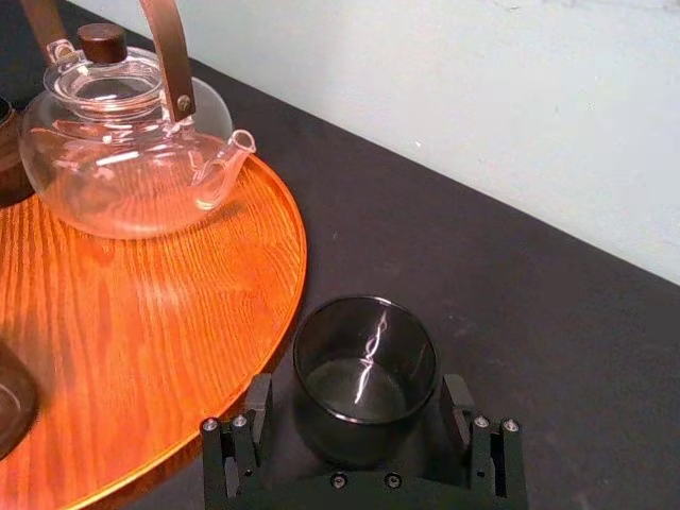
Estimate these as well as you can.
(1) How far does the spot at (625, 270) lie from the point of view of this shot?
Solution: About 32.4cm
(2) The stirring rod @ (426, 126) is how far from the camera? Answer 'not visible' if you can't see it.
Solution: not visible
(3) Is distance camera to the black table @ (553, 318) smaller than 60cm? Answer 'not visible' if you can't see it.
Solution: Yes
(4) Say the depth of the spot at (553, 320).
Solution: About 28.4cm
